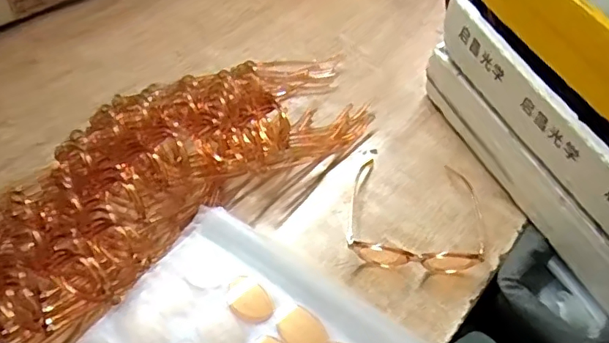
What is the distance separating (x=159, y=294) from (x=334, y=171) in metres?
0.282

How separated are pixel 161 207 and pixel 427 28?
0.517 metres

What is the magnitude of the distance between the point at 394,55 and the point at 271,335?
20.17 inches

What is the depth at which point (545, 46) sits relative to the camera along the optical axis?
53.7 centimetres

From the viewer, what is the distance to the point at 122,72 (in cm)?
77.7

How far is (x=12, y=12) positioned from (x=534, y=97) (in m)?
0.752

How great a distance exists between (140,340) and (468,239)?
366 mm

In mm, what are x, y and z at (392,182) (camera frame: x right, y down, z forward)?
(111, 14, 677)

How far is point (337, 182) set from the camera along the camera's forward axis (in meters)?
0.674

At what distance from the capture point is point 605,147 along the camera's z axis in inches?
19.55

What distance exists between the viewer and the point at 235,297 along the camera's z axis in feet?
1.631

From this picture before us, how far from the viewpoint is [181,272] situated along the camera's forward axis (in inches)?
20.15

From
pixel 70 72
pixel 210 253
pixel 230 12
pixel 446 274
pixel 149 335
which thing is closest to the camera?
pixel 149 335

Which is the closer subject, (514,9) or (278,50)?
(514,9)

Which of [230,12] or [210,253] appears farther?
[230,12]

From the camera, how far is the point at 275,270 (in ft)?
1.687

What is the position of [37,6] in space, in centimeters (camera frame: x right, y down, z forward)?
(-41.8, -25.8, 84.4)

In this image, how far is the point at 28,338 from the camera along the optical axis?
50.8 centimetres

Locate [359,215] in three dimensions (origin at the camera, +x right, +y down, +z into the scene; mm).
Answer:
(65, 53, 641)

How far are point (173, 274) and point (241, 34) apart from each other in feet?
1.558

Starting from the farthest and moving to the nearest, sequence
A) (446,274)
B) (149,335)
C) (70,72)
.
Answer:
1. (70,72)
2. (446,274)
3. (149,335)

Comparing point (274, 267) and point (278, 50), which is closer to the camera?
point (274, 267)

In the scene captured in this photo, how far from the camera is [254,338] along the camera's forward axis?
0.475 m
